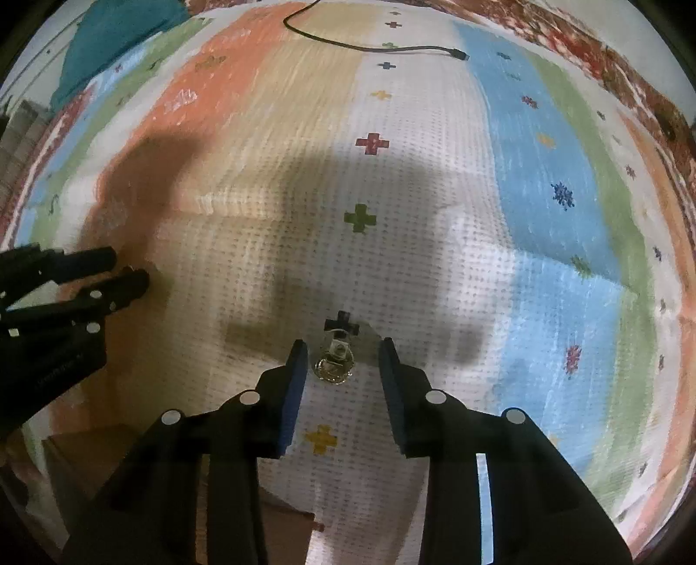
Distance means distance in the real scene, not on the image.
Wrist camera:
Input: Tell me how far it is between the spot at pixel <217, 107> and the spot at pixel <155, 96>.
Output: approximately 11.5 cm
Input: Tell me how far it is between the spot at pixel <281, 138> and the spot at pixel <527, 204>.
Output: approximately 16.2 cm
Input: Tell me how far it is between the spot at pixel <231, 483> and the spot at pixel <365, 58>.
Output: approximately 28.4 cm
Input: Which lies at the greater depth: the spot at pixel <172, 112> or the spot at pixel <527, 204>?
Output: the spot at pixel <172, 112>
